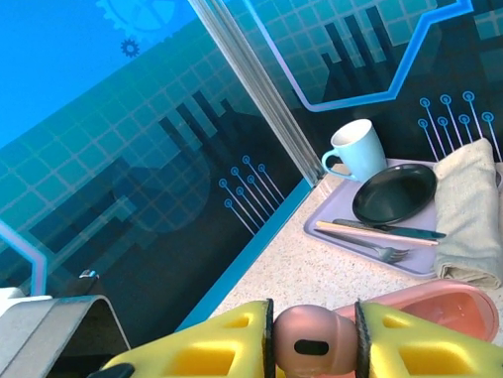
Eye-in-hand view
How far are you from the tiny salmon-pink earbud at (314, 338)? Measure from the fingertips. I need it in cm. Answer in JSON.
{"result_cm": 1.0}
